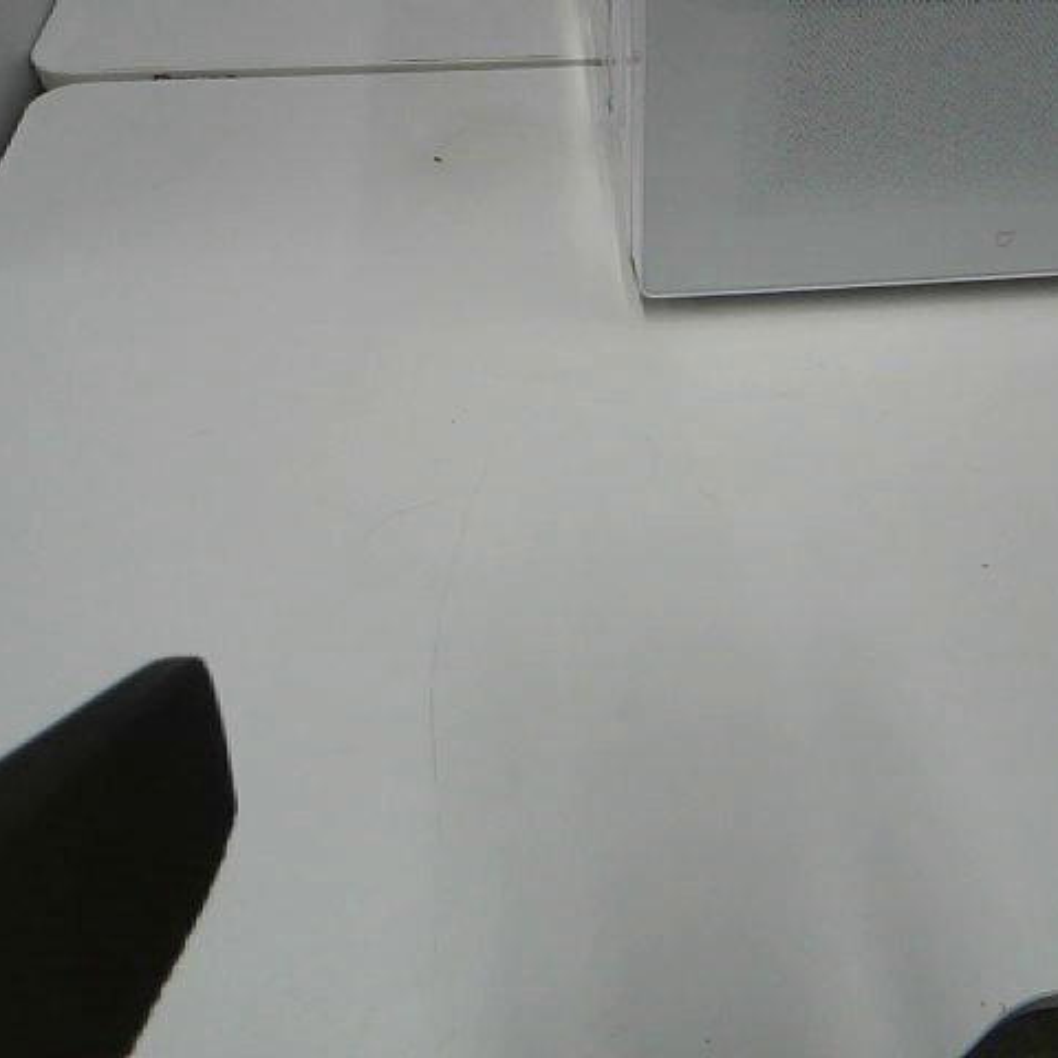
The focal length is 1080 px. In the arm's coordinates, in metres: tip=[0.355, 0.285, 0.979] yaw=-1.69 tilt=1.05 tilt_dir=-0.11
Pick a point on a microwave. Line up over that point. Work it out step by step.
Microwave: at (807, 144)
Where the gripper would land: below the image
Gap right in the image ≈ 0.069 m
Gap up in the image ≈ 0.379 m
Image right, in the arm's axes = (cos(yaw), sin(yaw)) = (cos(-1.69), sin(-1.69)) = (-0.119, -0.993)
Image up, in the arm's axes = (-sin(yaw), cos(yaw)) = (0.993, -0.119)
Move = gap right * image right + gap up * image up = 0.069 * (-0.119, -0.993) + 0.379 * (0.993, -0.119) = (0.368, -0.114) m
Goal = tip + move = (0.355, 0.285) + (0.368, -0.114) = (0.723, 0.171) m
Length of the move = sqrt(0.368^2 + (-0.114)^2) = 0.385 m
Already lined up (within 0.02 m)? 0.385 >= 0.02, so no
